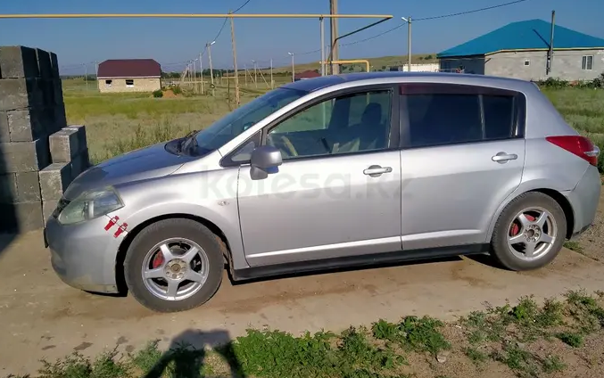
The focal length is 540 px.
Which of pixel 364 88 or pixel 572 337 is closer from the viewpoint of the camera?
pixel 572 337

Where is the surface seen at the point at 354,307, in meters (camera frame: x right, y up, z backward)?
(0.40, -0.91, -4.14)

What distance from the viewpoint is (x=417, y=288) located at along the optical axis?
14.7 ft

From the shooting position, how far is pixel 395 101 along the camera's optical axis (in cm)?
440

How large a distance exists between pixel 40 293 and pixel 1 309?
338mm

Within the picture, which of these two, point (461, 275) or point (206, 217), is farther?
point (461, 275)

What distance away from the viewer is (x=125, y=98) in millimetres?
49429

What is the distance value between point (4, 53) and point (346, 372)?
5127mm

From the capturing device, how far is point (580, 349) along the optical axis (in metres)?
3.51

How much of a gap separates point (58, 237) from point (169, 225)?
2.85ft

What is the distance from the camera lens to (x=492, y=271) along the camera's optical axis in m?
4.82

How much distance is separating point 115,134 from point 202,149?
13540 mm

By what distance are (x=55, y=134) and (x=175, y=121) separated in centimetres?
1528

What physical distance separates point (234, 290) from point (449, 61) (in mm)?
56181

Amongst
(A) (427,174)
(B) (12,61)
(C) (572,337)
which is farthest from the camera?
(B) (12,61)

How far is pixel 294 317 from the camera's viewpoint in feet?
13.1

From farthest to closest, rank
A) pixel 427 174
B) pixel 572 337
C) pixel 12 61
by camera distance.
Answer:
pixel 12 61 > pixel 427 174 > pixel 572 337

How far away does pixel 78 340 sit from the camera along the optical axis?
147 inches

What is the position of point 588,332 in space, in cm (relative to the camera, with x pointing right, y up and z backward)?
(199, -100, -373)

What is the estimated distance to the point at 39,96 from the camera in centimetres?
641

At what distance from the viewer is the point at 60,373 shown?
3.33 m

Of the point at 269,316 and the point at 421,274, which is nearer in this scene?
the point at 269,316

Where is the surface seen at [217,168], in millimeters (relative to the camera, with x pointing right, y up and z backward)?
(-632, 157, -4013)
